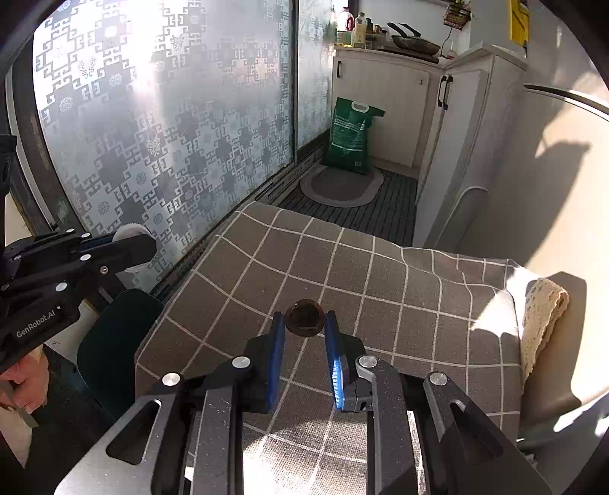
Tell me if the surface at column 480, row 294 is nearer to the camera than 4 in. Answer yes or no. No
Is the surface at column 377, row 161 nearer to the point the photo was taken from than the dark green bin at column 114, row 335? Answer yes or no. No
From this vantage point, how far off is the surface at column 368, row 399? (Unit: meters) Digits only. 0.065
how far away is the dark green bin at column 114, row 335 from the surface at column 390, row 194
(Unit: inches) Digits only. 48.5
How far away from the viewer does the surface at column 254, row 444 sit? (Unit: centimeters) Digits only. 9.5
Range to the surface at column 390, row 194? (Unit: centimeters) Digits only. 111.1
